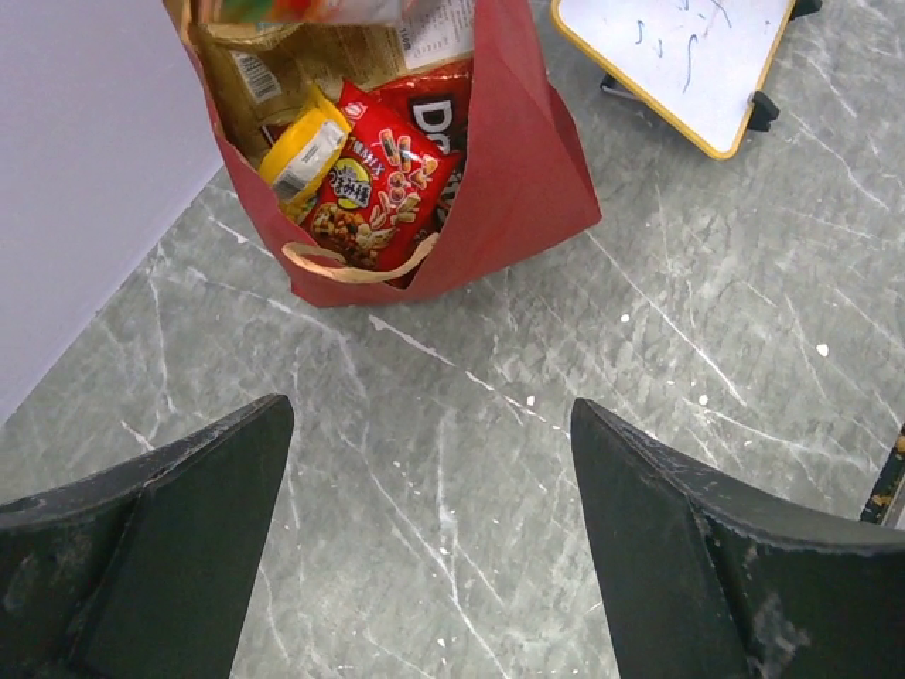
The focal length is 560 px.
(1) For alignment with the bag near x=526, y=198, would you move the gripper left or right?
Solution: right
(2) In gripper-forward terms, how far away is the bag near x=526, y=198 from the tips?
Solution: around 23.4 cm
